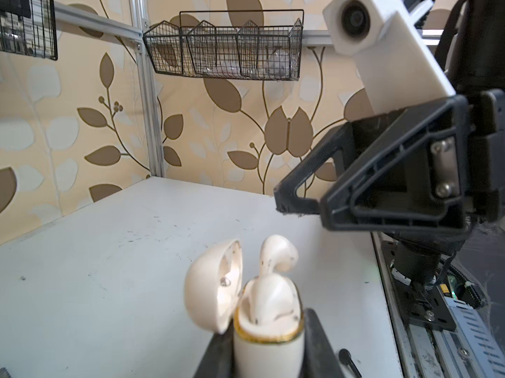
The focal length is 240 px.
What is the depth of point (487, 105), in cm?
13.6
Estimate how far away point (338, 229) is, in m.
0.13
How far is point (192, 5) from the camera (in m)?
0.67
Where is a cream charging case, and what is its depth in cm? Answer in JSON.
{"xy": [267, 346], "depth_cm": 7.4}
